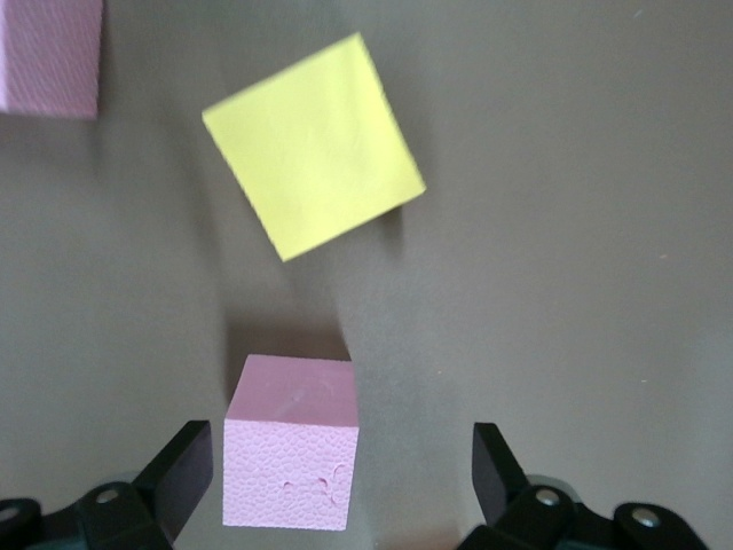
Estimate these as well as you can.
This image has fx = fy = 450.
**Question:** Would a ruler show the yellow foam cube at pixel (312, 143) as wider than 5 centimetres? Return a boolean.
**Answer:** true

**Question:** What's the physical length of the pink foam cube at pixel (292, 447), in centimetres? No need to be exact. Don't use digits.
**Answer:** eight centimetres

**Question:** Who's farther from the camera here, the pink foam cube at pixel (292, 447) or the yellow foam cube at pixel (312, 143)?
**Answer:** the pink foam cube

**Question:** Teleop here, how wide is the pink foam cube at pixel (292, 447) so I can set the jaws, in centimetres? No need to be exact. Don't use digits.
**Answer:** six centimetres

